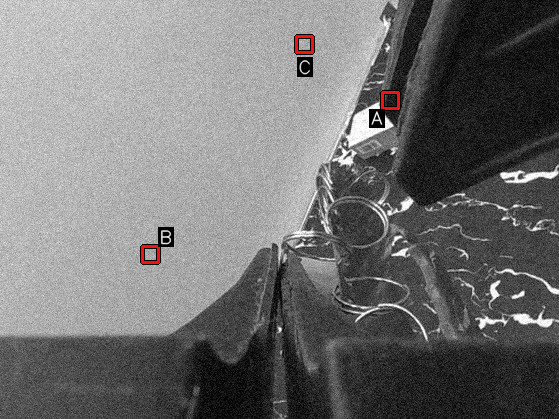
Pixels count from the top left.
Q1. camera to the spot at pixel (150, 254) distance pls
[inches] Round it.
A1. Approximately 22 inches.

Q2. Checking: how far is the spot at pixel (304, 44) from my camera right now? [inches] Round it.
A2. Approximately 27 inches.

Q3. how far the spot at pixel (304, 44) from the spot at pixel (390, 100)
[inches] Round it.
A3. Approximately 23 inches.

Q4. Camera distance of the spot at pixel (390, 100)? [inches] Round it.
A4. Approximately 5 inches.

